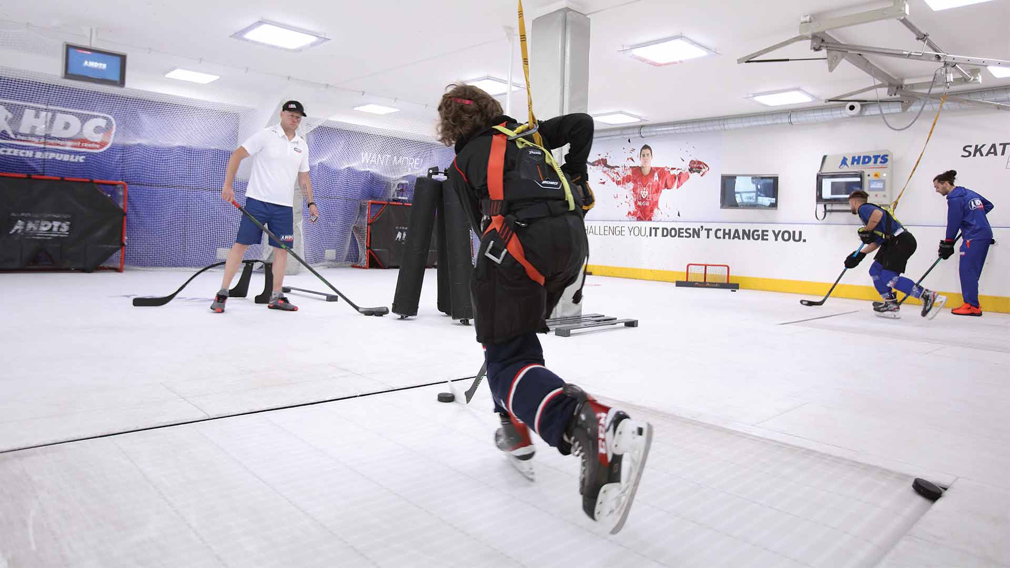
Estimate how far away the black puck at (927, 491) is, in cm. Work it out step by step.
Edge pixels: (912, 482), (942, 495)
Physical size: about 9.7 cm
Apparent size = sqrt((942 - 912)^2 + (495 - 482)^2) = 33 px
Focal length: about 640 px
Distance from the camera = focal length * physical size / apparent size = 640 * 9.7 / 33 = 188.1 cm
